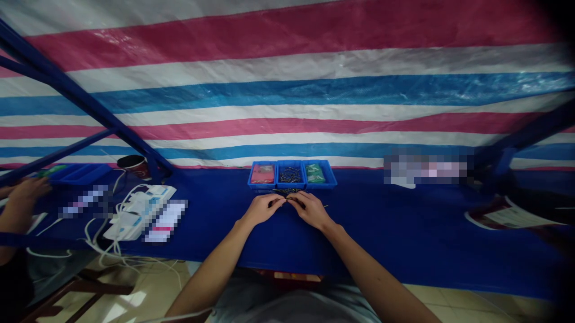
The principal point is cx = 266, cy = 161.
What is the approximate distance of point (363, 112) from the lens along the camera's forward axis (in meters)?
0.373

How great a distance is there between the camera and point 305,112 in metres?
0.410

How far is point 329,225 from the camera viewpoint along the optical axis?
0.350m

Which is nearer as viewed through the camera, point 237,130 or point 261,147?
point 237,130

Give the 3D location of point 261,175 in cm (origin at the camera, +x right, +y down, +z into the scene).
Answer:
(-1.7, 6.8, 50.4)

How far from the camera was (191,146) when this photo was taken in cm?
52.5

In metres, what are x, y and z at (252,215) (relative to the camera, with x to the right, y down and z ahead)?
(-0.037, 0.195, 0.382)

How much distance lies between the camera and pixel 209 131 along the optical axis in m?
0.482

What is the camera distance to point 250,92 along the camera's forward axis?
1.247ft

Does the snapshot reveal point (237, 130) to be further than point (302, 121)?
Yes

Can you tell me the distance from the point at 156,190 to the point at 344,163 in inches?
28.31

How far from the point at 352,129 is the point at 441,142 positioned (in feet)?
0.934

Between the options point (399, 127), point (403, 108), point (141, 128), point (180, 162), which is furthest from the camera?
point (180, 162)

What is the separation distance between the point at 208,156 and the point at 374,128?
582 millimetres

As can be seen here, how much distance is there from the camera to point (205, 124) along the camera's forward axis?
464 millimetres

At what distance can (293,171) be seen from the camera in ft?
1.808

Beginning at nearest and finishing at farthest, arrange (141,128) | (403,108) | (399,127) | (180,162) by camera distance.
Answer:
(403,108) < (399,127) < (141,128) < (180,162)

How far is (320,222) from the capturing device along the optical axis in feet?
1.161

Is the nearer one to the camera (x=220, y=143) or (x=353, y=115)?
(x=353, y=115)

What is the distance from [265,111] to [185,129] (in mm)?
277

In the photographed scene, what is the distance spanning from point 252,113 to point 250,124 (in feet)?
0.165

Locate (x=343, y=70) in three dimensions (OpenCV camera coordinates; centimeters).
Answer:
(16.5, -25.6, 30.1)

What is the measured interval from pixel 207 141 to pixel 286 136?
0.289 meters
